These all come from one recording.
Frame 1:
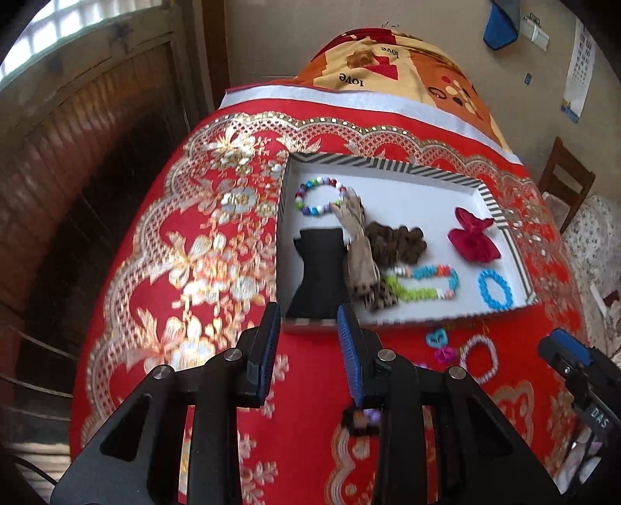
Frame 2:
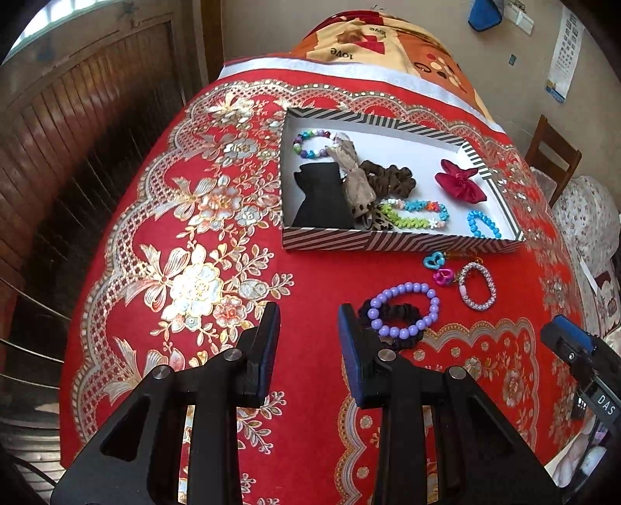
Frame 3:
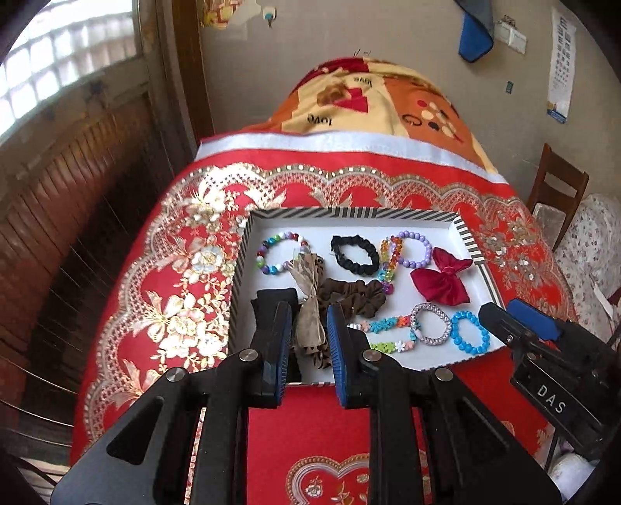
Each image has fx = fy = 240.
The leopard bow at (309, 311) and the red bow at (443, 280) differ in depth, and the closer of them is the leopard bow.
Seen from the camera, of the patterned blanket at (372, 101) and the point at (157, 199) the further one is the point at (157, 199).
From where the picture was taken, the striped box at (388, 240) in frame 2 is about 21.4 cm away.
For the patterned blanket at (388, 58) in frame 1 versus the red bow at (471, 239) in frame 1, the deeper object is the patterned blanket.
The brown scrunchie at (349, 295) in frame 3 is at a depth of 26.5 cm.
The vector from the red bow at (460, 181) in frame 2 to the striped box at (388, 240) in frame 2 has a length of 19.4 cm.
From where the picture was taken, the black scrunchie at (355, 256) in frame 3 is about 32.0 cm away.
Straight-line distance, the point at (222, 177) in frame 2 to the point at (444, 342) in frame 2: 31.0 cm.
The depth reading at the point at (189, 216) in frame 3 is 37.3 cm.
